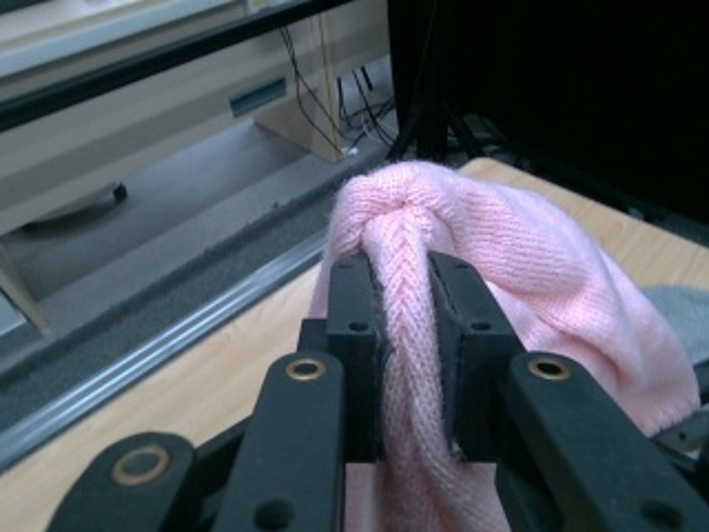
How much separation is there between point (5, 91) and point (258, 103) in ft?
2.282

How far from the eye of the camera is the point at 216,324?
1353 millimetres

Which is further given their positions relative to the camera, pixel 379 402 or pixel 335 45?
pixel 335 45

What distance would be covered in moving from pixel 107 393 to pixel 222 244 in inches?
22.71

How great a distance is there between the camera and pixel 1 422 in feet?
3.889

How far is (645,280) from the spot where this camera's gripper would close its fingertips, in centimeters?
57.0

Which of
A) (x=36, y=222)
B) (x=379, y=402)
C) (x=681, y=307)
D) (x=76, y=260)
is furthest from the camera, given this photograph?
(x=36, y=222)

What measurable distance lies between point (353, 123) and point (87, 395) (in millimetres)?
1462

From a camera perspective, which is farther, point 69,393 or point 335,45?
point 335,45

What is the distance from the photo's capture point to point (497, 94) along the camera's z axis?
1.709m

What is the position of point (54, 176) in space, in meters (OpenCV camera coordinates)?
(-0.783, -0.234, 1.239)

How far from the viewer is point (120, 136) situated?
1306mm

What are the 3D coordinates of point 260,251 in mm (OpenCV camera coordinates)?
(-305, -47, 1553)

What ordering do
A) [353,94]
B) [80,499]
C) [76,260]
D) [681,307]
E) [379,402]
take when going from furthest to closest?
[353,94] → [76,260] → [681,307] → [379,402] → [80,499]

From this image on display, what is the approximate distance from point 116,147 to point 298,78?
0.629 metres

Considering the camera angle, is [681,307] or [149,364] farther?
[149,364]

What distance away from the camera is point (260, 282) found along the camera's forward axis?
145.4 centimetres

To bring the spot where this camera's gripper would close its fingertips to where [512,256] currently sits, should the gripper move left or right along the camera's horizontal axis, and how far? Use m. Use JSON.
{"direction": "right", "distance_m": 0.034}

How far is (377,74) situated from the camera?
2378 millimetres

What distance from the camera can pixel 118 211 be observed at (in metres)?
1.775

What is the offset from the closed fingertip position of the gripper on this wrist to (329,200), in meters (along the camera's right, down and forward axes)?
(-0.100, -0.241, 1.607)

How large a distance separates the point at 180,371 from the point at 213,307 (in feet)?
2.900

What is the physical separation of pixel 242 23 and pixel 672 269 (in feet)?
3.095

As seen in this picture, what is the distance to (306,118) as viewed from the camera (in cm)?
183.2

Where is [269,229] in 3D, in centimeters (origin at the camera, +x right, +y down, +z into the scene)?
(-28.9, -12.4, 162.9)

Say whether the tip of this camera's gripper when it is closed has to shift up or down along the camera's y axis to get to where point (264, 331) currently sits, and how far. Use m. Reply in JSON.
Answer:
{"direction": "down", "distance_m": 0.070}

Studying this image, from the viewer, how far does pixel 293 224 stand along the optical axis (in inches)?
64.53
